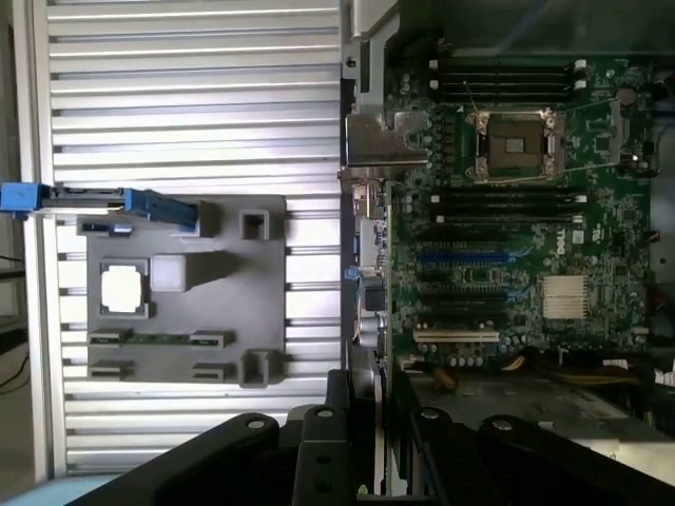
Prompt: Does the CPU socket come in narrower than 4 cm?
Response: No

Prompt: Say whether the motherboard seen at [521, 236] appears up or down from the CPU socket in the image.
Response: down

